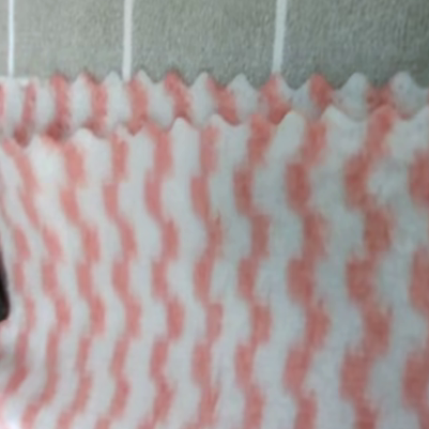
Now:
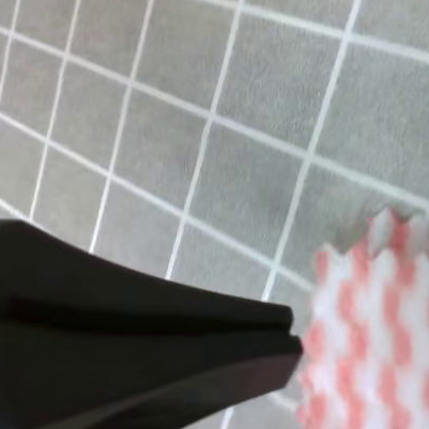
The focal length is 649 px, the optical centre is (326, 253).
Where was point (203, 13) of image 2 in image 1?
out of view
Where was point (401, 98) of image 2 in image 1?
out of view
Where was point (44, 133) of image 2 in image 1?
out of view
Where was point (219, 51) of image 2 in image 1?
out of view
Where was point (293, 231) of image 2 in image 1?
out of view
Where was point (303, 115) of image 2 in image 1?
out of view
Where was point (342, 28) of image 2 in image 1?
out of view
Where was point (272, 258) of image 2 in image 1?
out of view
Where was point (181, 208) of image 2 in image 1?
out of view
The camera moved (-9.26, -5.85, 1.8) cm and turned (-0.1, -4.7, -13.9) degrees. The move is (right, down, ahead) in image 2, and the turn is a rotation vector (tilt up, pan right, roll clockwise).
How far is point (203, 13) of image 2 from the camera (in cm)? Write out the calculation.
In image 1: out of view, so can't triangulate
Estimated depth ≈ 23.9 cm
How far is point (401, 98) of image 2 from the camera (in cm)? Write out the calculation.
In image 1: out of view, so can't triangulate
Estimated depth ≈ 19.1 cm
